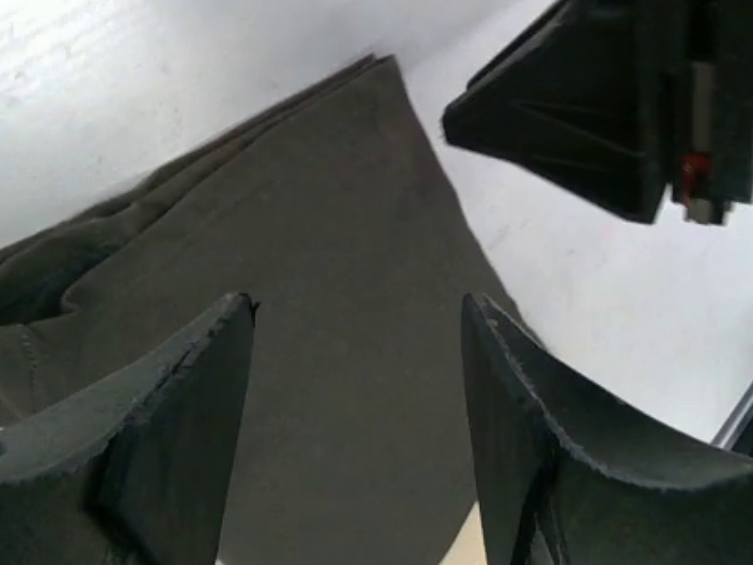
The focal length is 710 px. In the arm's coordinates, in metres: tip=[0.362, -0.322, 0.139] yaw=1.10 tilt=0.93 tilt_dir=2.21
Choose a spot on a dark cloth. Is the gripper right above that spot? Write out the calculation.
Dark cloth: at (319, 208)
Where the gripper would land: (196, 243)
Offset right in the image ≈ 0.049 m
Offset up in the image ≈ 0.012 m
Image right, in the arm's axes = (cos(yaw), sin(yaw)) = (cos(1.10), sin(1.10)) = (0.454, 0.891)
Image up, in the arm's axes = (-sin(yaw), cos(yaw)) = (-0.891, 0.454)
Move = offset right · image right + offset up · image up = 0.049 · (0.454, 0.891) + 0.012 · (-0.891, 0.454) = (0.012, 0.049) m
Goal = tip + move = (0.362, -0.322) + (0.012, 0.049) = (0.374, -0.273) m
Length of the move = √(0.012² + 0.049²) = 0.050 m
Lined up (within 0.02 m)? 0.050 ≥ 0.02, so no
